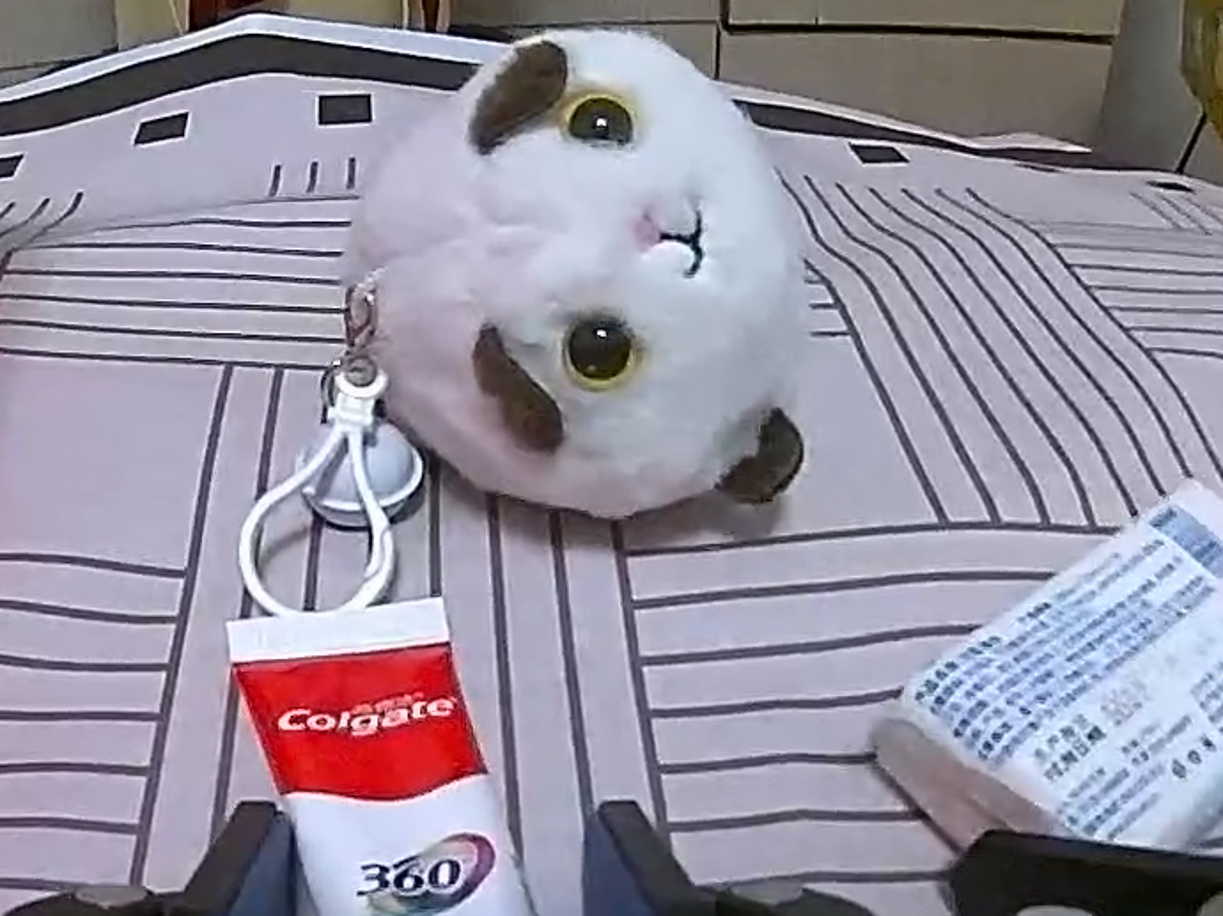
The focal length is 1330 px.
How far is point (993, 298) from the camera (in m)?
0.281
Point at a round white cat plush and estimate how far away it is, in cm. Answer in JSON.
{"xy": [584, 252], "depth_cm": 17.8}
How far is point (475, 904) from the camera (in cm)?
15.1
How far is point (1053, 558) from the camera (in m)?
0.207
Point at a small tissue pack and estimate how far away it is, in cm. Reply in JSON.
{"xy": [1115, 707], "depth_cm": 15.9}
